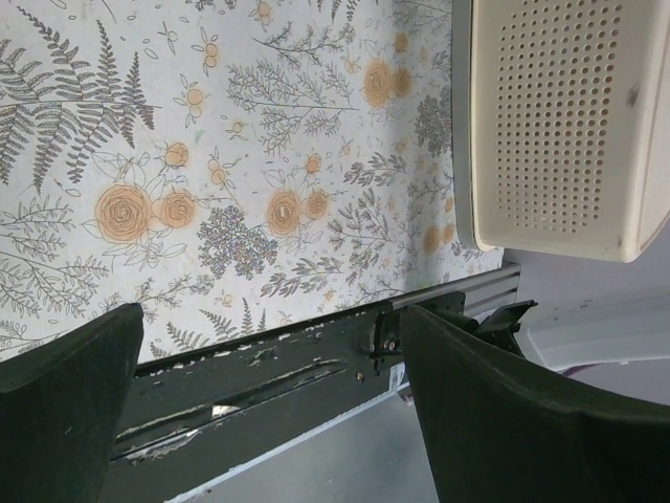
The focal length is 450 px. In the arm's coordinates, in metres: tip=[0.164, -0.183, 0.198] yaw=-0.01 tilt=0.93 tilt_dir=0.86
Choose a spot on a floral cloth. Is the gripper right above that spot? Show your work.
Floral cloth: pixel (176, 156)
Where the gripper would land: (80, 236)
Offset right in the picture ≈ 0.070 m
Offset up in the picture ≈ 0.052 m
Picture right, in the arm's axes = (cos(yaw), sin(yaw)) = (cos(-0.01), sin(-0.01)) = (1.000, -0.010)
Picture up, in the arm's axes = (-sin(yaw), cos(yaw)) = (0.010, 1.000)
Move = offset right × picture right + offset up × picture up = 0.070 × (1.000, -0.010) + 0.052 × (0.010, 1.000) = (0.071, 0.051) m
Target = tip + move = (0.164, -0.183) + (0.071, 0.051) = (0.235, -0.132) m
Distance to move = √(0.071² + 0.051²) = 0.087 m
Lined up (within 0.02 m)? 0.087 ≥ 0.02, so no
